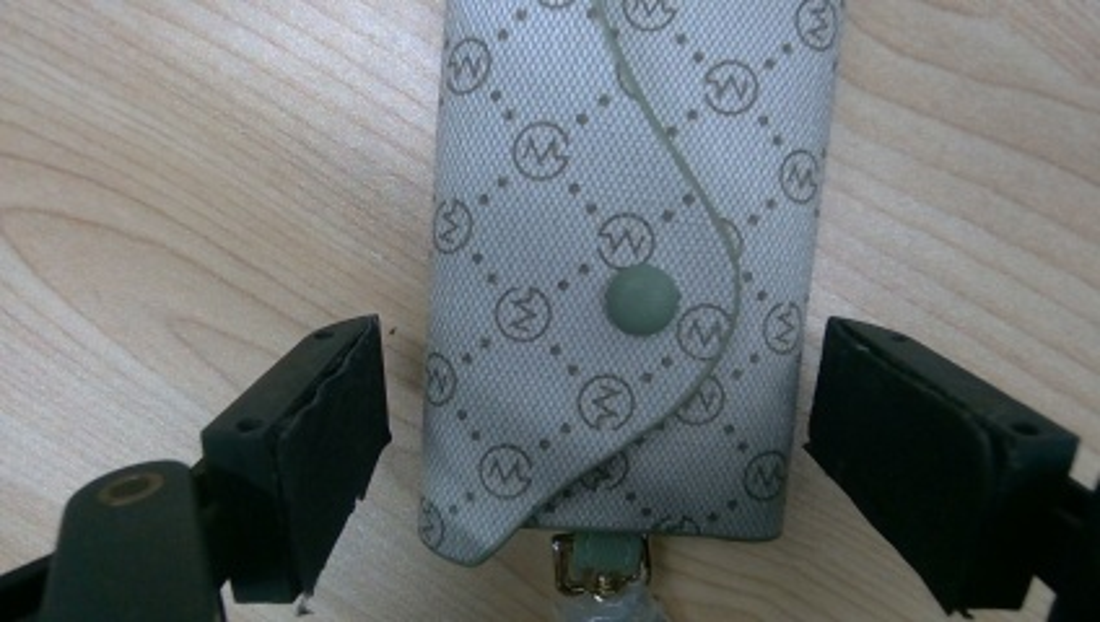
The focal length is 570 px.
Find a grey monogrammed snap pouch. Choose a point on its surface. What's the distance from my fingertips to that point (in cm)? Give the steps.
Where the fingertips would meet: at (593, 343), depth ≈ 11.2 cm
Grey monogrammed snap pouch: at (636, 110), depth ≈ 8.1 cm
Forward = object depth - fingertip depth = 8.1 - 11.2 = -3.1 cm
Right of the fingertips ≈ 0.4 cm
Down from the fingertips ≈ -3.5 cm
Distance = sqrt(forward^2 + right^2 + down^2) = sqrt((-3.1)^2 + 0.4^2 + (-3.5)^2) = 4.7 cm
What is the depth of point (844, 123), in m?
0.107
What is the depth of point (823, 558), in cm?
11.5
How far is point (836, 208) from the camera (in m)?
0.108
